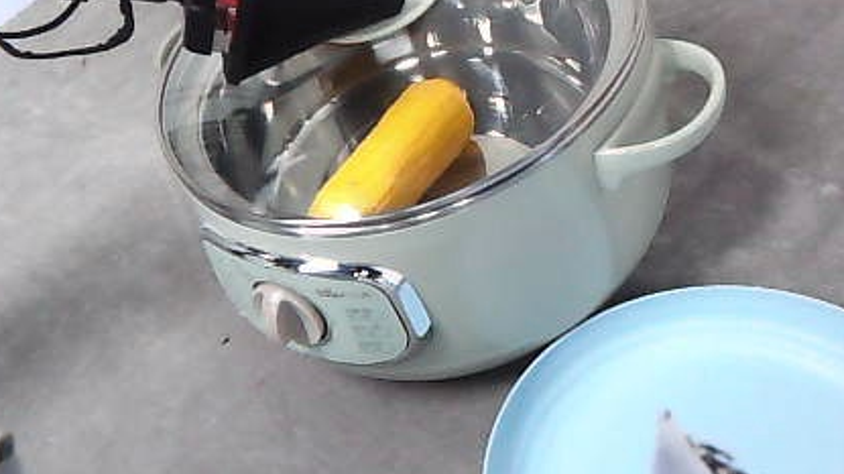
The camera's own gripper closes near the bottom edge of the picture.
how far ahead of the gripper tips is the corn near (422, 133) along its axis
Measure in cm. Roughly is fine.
35
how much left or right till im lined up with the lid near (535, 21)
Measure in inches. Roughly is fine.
4 right
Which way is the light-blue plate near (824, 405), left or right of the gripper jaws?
right
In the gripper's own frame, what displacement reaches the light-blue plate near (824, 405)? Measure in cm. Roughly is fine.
21 right / 12 down / 23 forward
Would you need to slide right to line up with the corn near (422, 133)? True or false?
True.
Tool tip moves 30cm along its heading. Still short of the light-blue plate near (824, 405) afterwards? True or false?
False.
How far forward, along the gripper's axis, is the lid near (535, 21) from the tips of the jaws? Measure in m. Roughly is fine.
0.38
